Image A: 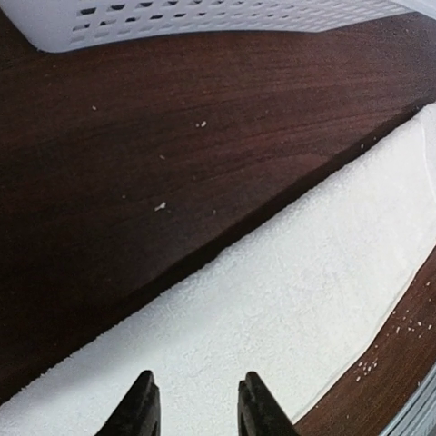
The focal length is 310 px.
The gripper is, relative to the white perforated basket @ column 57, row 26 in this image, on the right.
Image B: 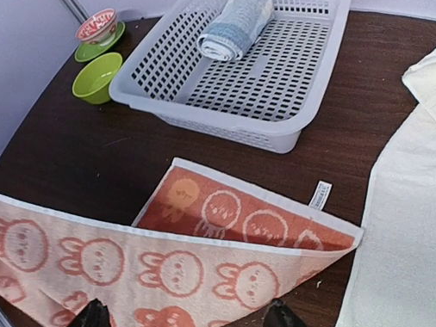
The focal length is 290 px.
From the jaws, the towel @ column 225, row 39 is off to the right as seen in the photo.
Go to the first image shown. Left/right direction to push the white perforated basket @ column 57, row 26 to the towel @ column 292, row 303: right.
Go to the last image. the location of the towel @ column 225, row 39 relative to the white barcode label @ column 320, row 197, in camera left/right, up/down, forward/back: 8.3 cm to the left, 21.7 cm up and 11.5 cm forward
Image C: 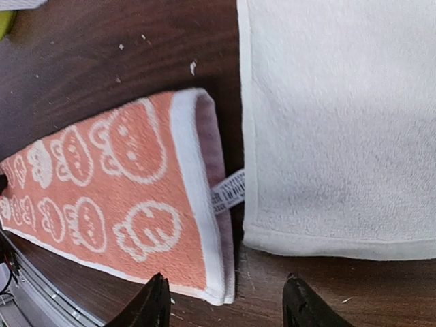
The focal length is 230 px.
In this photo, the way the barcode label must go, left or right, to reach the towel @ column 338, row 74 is right.
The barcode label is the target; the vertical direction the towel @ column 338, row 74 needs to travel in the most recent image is down.
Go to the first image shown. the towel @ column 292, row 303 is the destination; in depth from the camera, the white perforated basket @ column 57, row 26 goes farther
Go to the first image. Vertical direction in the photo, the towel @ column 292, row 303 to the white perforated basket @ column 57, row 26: up.
